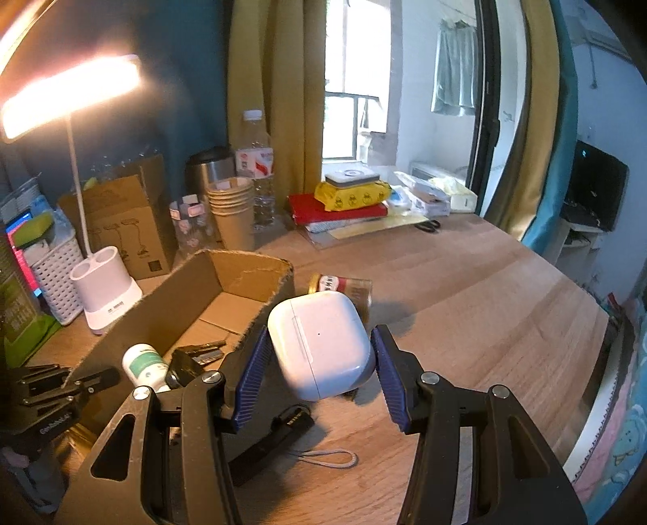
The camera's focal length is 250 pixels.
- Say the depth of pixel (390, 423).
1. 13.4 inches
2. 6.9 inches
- 2
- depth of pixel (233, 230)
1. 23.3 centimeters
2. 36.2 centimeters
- 2
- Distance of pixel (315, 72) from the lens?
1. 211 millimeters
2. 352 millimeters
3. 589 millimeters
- 2
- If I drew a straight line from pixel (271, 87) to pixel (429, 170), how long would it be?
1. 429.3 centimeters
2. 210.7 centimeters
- 2
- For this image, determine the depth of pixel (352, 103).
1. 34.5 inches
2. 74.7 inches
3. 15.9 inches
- 2
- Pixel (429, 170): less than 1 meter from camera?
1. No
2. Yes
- 1
